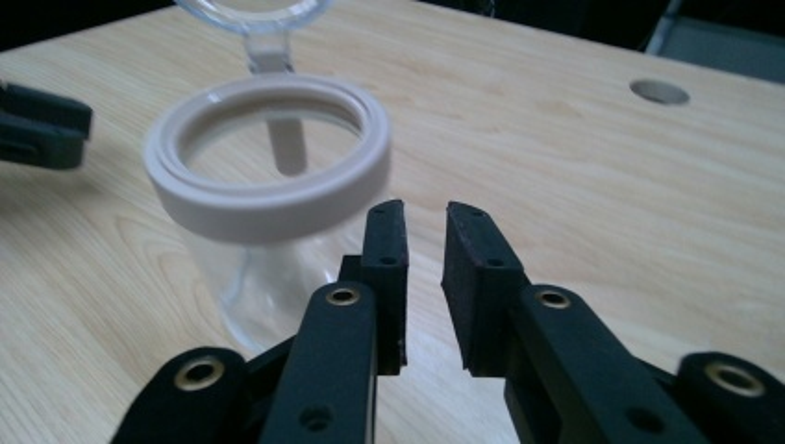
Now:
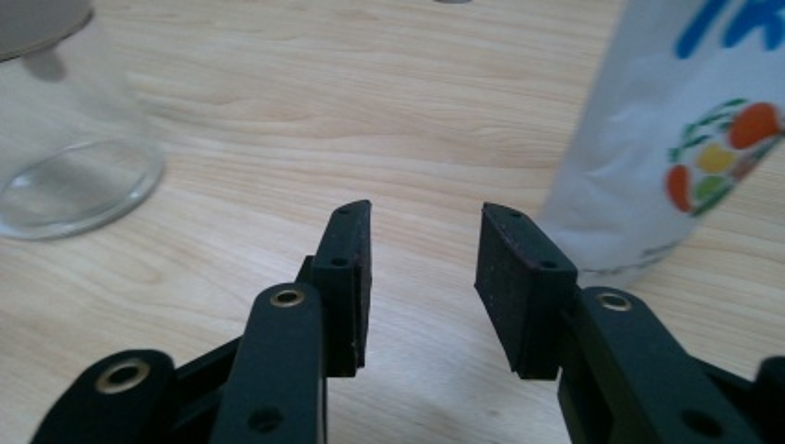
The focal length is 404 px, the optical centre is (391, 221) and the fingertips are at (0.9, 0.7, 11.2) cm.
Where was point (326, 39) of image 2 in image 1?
[530, 138]
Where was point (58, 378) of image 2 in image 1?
out of view
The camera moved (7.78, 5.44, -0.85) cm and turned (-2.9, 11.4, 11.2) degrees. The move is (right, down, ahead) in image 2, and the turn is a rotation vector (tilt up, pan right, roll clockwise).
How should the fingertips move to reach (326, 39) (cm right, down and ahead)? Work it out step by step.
Same point in image 1: (530, 138)
Lens distortion: small
Without the rotation = (530, 138) rotated by (2.9, -11.4, -11.2) degrees = (427, 103)
Parallax in x = 427 - 326 = 101 px
Pixels from centre = 427 - 391 = 36 px
Depth = (focal length * move right - pixels from centre * move ahead) / parallax = (404 * 7.78 - 36 * (-0.85)) / 101 = (3143.12 - (-30.6)) / 101 = 3173.72 / 101 = 31.4 cm
Right of the camera ≈ -5.1 cm
Down from the camera ≈ -14.3 cm
Offset = (right, down, depth) - fingertips = (-5.1, -14.3, 31.4) - (0.9, 0.7, 11.2) = (-6.0, -15.0, 20.2) cm
Between the fingers? no
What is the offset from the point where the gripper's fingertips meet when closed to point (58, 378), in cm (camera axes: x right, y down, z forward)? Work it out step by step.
Same point in image 1: out of view, so can't triangulate
Estimated depth ≈ 13.1 cm
Right of the camera = (x - centre x) * depth / focal length = (58 - 391) * 13.1 / 404 = -10.8 cm
Down from the camera = (y - centre y) * depth / focal length = (378 - 221) * 13.1 / 404 = 5.1 cm
Offset = (right, down, depth) - fingertips = (-10.8, 5.1, 13.1) - (0.9, 0.7, 11.2) = (-11.7, 4.4, 1.9) cm
Between the fingers? no
